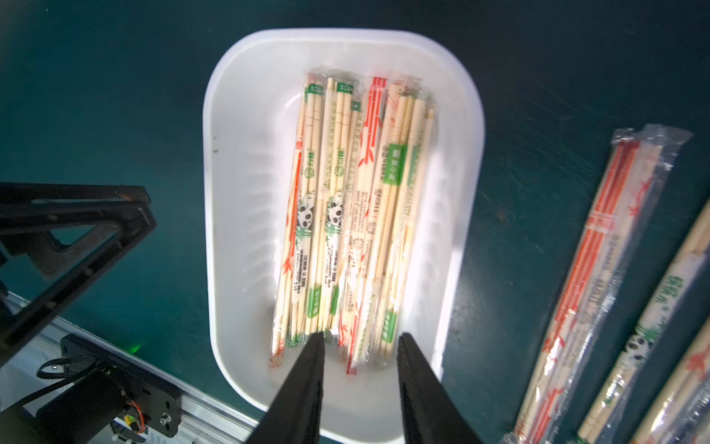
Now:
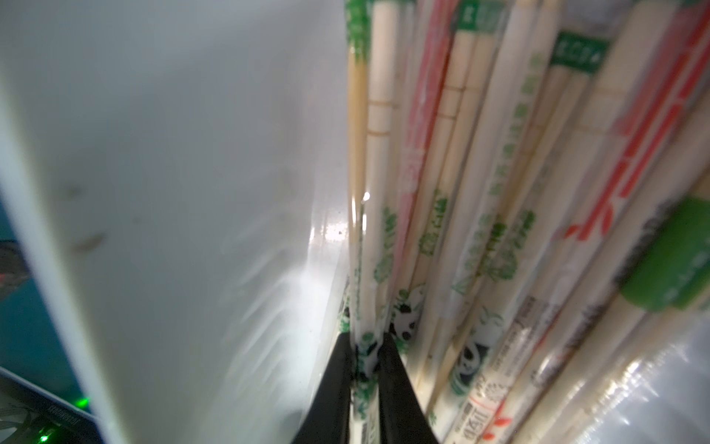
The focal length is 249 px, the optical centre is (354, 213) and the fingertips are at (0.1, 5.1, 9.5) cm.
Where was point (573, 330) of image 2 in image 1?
[374, 202]
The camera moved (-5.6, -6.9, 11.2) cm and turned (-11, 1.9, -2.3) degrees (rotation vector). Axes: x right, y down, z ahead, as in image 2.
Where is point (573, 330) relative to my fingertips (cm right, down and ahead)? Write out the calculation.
In image 1: (374, 202)
Lens distortion: small
Corrected for the turn = (374, 202) rotated by (11, -1.9, 2.3) degrees = (368, 154)
Disparity in x = 368 - 573 = -205 px
Pixels from centre = 368 - 354 = 14 px
Depth = (focal length * move right - pixels from centre * move ahead) / disparity = (249 * (-5.6) - 14 * 11.2) / (-205) = (-1394.4 - 156.8) / (-205) = -1551.2 / (-205) = 7.6 cm
Right of the camera ~ 6.7 cm
Down from the camera ~ 3.3 cm
Offset = (right, down, depth) - fingertips = (6.7, 3.3, 7.6) - (0.1, 5.1, 9.5) = (6.6, -1.8, -1.9) cm
Is that point where the fingertips would close? no
